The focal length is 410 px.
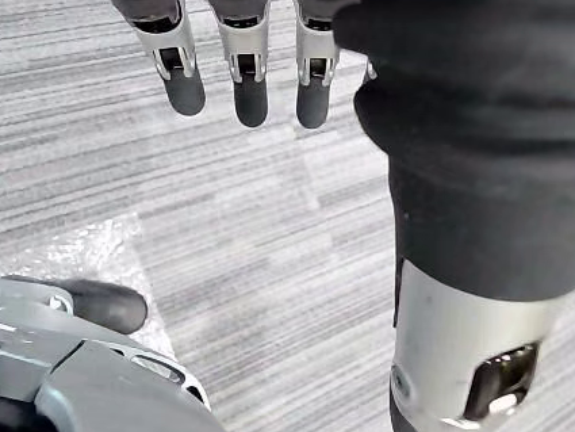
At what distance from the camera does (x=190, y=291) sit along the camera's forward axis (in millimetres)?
567

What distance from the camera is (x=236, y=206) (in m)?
0.596

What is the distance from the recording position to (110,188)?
1.783 feet

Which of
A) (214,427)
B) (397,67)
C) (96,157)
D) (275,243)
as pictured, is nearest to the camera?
(397,67)

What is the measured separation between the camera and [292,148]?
0.632 m

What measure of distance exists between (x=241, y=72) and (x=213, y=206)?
0.424 metres

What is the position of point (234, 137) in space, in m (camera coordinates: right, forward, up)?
(-0.077, 0.604, 0.115)

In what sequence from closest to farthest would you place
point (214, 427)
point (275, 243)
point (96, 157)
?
point (214, 427) < point (96, 157) < point (275, 243)

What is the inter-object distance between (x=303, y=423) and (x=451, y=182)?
2.066ft

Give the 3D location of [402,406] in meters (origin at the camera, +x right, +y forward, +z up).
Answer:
(0.026, 0.091, -0.043)

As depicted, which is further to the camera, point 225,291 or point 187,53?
point 225,291

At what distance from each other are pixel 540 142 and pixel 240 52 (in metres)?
0.128

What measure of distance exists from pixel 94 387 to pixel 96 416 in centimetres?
2.0

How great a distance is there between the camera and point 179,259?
0.566 m

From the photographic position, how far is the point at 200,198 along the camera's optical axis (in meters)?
0.580

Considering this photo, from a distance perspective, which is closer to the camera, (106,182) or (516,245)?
(516,245)

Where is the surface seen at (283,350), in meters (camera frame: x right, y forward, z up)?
(-0.006, 0.605, -0.199)

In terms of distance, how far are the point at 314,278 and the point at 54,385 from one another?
0.507 meters

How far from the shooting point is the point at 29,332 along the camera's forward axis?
0.206m

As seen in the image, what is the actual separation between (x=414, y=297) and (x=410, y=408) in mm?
29

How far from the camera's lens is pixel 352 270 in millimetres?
649

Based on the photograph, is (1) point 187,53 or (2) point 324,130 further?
(2) point 324,130

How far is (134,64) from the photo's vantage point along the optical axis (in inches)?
22.31
